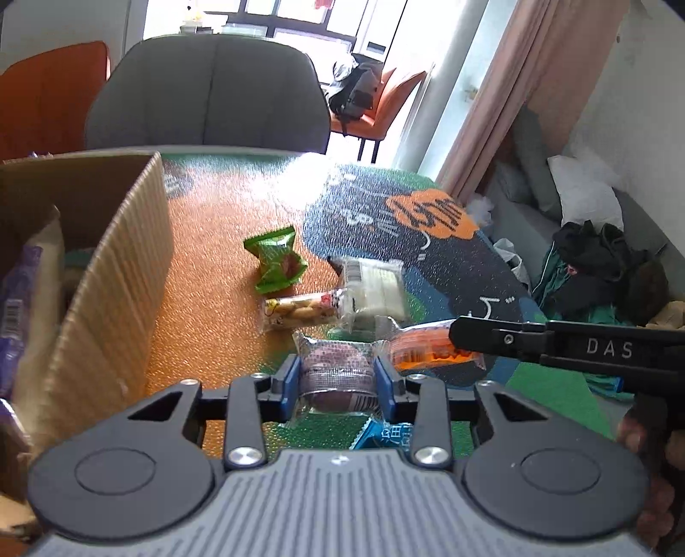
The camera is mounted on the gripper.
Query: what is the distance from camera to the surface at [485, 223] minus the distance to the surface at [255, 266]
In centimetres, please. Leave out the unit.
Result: 145.1
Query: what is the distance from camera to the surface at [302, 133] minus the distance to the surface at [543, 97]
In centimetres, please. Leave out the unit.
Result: -92.2
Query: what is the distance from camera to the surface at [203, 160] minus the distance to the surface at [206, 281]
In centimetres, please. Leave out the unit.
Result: 13.2
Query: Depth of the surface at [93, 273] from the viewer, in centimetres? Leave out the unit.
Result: 8.9
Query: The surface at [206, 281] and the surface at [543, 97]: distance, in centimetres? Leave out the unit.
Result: 224.5
